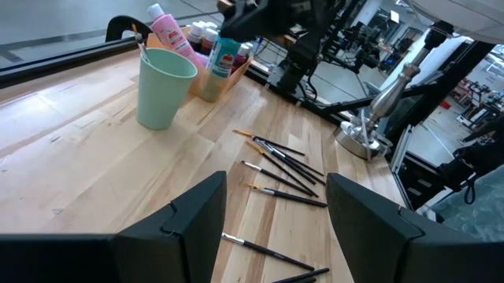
Under the rule 'ignore the tall pink bottle seen at (165, 27) unless it is the farther of it and the light green cup from the lens', is the tall pink bottle seen at (165, 27) ignored?
Options: no | yes
-> no
Dragging both straight at the camera, does the light green cup reach it before the tall pink bottle seen at (165, 27)?
Options: no | yes
-> yes
If the hand sits mid-frame, which side of it, left or right, has more room to spare because of the light green cup?
Options: right | left
-> right
When the tall pink bottle seen at (165, 27) is dragged toward the photo's centre, which side of it trails, right or left?
Options: left | right
-> left
If the image is covered over from the bottom upward, is the light green cup hidden before the tall pink bottle seen at (165, 27)?
Options: yes | no
-> yes
